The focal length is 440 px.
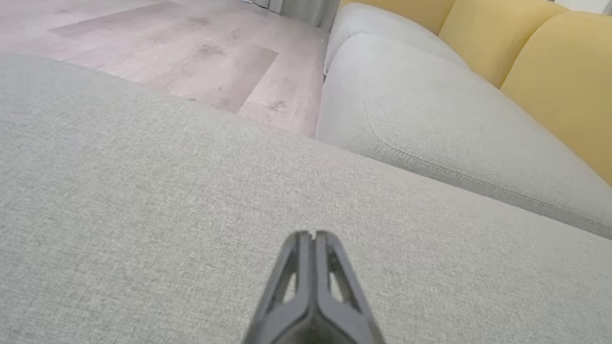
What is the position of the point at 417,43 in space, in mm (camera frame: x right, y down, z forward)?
(426, -491, 1736)

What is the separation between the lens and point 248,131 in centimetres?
42.6

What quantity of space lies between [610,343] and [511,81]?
1.479 metres

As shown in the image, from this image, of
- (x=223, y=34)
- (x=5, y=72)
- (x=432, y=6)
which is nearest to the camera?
(x=5, y=72)

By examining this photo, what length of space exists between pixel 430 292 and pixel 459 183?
1.400 feet

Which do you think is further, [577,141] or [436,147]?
[577,141]

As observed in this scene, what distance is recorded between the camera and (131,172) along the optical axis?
0.948ft

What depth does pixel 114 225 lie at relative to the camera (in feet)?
0.788

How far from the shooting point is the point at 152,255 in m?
0.228

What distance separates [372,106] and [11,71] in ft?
1.821

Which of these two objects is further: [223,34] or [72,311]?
[223,34]

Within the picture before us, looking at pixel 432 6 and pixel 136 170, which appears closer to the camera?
pixel 136 170

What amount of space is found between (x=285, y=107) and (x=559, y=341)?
1.466 m

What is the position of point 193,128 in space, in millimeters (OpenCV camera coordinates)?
(-96, -37, 383)

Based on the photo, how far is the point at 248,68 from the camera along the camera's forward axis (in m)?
1.977

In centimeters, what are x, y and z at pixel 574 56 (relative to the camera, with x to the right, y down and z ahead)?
(76.0, -32.8, 126.1)

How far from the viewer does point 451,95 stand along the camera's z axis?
0.958 meters

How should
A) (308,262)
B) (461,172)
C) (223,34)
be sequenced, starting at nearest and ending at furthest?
(308,262) → (461,172) → (223,34)

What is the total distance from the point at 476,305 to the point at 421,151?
0.413 meters

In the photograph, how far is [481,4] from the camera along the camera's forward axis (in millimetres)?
2162

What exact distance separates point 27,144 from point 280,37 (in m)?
2.613

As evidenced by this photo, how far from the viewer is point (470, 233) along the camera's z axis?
36.4 cm

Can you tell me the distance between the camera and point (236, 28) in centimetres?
258.6
